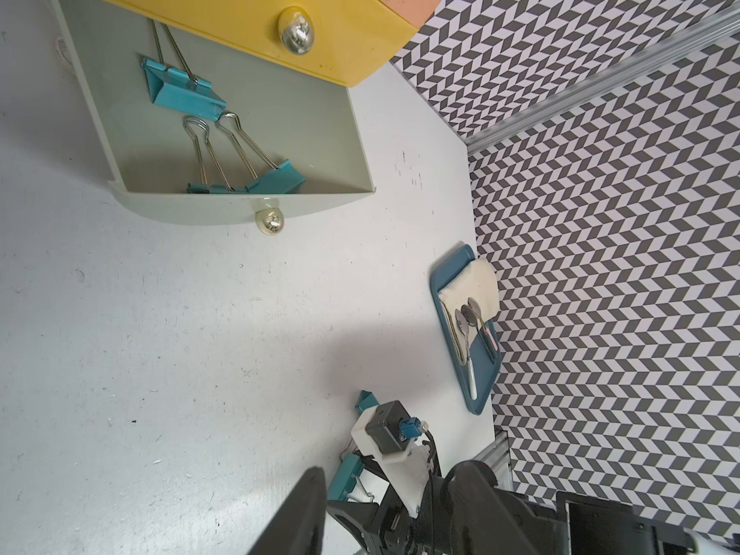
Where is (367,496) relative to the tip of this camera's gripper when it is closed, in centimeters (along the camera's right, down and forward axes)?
(-0.4, 18.1, 25.4)

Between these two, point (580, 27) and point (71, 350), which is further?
point (580, 27)

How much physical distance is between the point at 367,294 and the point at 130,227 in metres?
0.280

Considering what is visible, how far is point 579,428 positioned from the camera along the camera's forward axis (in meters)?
0.694

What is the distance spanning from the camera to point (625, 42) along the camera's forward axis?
633 millimetres

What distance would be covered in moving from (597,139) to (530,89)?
18.6 centimetres

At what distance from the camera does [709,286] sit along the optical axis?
579mm

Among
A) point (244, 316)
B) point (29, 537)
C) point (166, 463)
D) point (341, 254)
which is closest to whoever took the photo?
point (29, 537)

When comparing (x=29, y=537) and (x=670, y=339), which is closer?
(x=29, y=537)

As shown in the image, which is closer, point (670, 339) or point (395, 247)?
point (395, 247)

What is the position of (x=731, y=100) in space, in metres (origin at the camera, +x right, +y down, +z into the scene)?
(0.670, -0.311, 0.585)

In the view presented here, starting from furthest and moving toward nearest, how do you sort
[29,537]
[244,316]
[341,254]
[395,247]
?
1. [395,247]
2. [341,254]
3. [244,316]
4. [29,537]

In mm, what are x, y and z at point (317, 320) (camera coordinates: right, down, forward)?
(-62, 50, 369)

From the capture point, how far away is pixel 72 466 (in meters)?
0.194

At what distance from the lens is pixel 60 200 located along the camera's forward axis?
0.217 meters

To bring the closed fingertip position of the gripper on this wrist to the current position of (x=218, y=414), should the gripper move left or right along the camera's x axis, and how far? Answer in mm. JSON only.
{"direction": "left", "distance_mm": 133}

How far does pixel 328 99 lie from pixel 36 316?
0.284 m

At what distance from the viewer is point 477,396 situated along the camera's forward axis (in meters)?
0.657

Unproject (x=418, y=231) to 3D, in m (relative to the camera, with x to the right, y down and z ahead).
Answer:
(0.095, -0.079, 0.595)

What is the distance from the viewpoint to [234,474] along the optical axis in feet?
0.874

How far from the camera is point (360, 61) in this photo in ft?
0.946

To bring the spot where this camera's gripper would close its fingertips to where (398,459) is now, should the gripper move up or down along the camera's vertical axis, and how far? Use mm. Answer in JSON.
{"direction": "down", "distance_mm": 94}

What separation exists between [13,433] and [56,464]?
2.9 centimetres

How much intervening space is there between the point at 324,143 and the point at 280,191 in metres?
0.071

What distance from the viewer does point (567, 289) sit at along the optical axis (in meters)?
0.731

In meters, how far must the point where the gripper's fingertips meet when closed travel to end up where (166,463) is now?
0.223

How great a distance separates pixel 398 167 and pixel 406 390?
366mm
